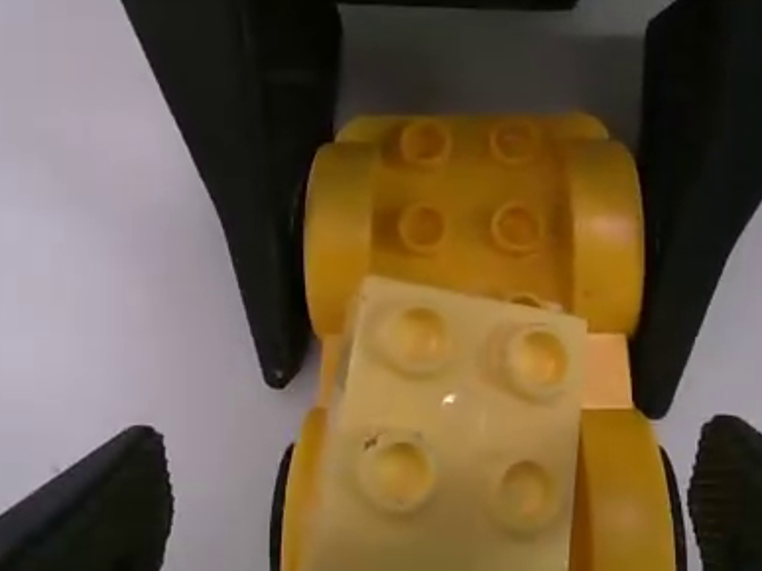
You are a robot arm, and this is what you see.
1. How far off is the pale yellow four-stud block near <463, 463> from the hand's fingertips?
About 0.3 inches.
